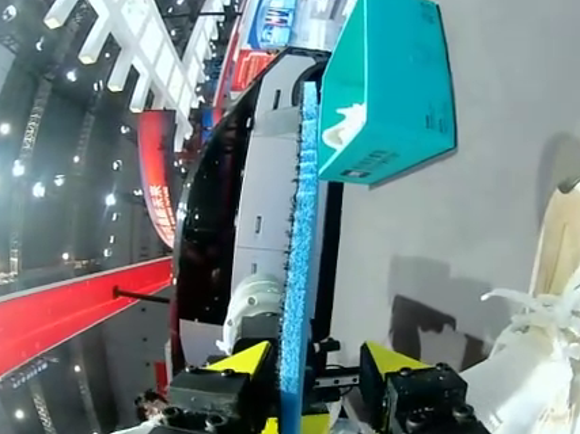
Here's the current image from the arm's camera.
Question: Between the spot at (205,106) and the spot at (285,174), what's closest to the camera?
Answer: The spot at (285,174)

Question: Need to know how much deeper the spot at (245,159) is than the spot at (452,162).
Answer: 229 centimetres

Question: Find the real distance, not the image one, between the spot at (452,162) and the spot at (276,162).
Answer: 232 centimetres

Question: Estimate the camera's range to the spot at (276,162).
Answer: 260 centimetres

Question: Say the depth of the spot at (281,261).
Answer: 251 centimetres

